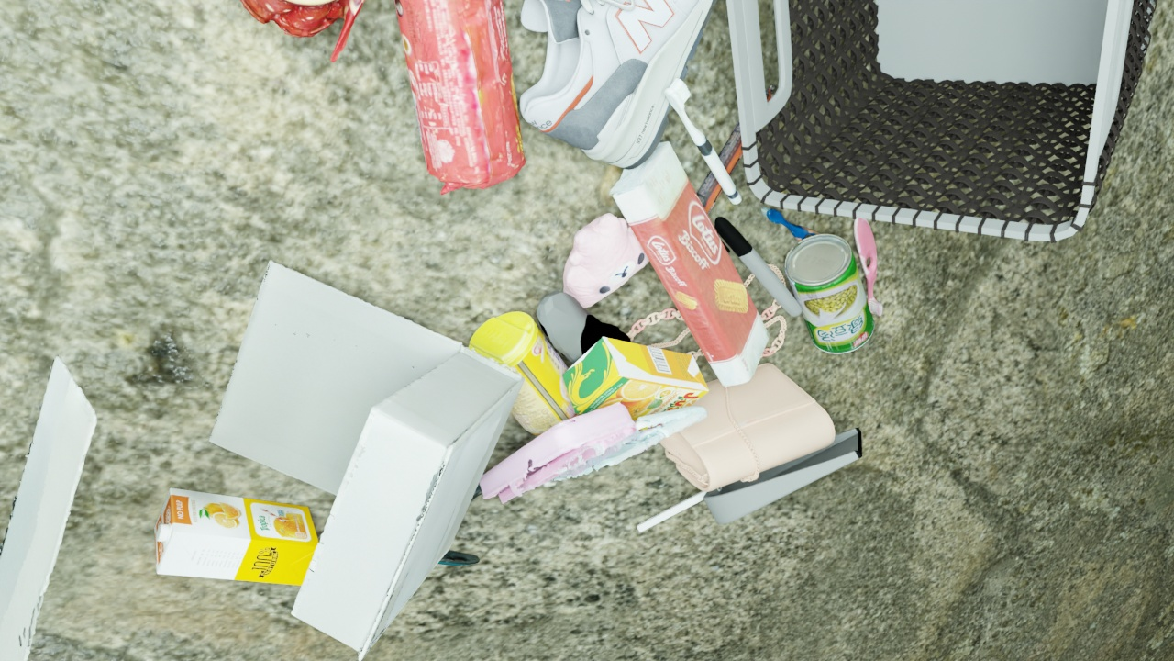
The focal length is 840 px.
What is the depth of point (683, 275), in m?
0.729
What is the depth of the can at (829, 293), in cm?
86.4
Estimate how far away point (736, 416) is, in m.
0.775
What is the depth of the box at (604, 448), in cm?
75.8
